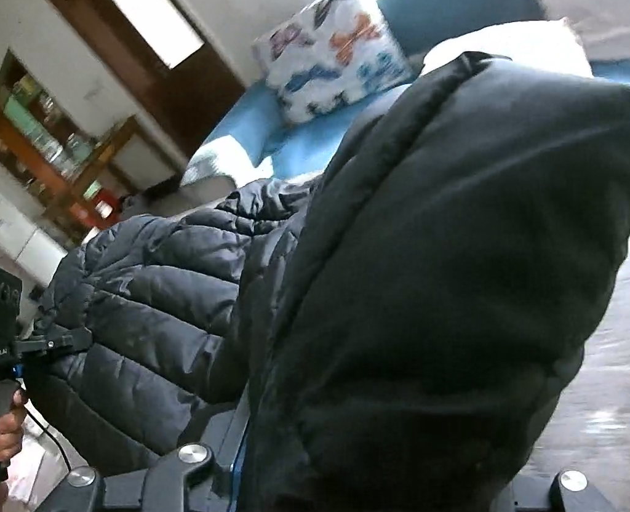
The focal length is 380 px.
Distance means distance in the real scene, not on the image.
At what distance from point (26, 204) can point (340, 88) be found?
379.0cm

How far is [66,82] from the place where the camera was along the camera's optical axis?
2.112 m

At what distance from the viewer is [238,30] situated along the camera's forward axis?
1608 mm

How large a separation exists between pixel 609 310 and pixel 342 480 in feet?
0.884

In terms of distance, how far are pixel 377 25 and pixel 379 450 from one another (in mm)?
1497

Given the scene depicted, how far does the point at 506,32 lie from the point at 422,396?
1276 millimetres

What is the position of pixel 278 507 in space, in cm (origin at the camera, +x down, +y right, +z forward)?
(5.2, -0.8, 6.6)

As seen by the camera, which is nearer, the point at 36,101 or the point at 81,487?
the point at 81,487

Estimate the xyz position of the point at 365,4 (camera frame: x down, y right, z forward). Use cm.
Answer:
(-94.7, 17.9, 118.6)

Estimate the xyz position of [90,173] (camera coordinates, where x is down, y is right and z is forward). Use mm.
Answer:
(-564, -1475, 2138)

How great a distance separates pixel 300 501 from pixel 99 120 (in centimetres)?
301.0

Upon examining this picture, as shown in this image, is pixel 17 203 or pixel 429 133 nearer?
pixel 429 133

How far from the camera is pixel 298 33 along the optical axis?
135.9 cm

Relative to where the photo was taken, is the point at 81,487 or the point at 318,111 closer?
the point at 81,487

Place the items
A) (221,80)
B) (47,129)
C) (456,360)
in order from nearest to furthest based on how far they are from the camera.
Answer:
(456,360) → (221,80) → (47,129)

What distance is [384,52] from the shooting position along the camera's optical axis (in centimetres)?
127.9

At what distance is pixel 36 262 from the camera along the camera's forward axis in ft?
10.755

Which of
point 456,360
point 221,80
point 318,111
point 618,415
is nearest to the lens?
point 456,360

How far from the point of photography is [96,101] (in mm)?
2223

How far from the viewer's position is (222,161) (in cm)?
132.5

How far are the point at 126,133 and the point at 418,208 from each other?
8.899 ft

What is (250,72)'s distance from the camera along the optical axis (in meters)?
1.792

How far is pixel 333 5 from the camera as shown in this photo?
1.222 meters
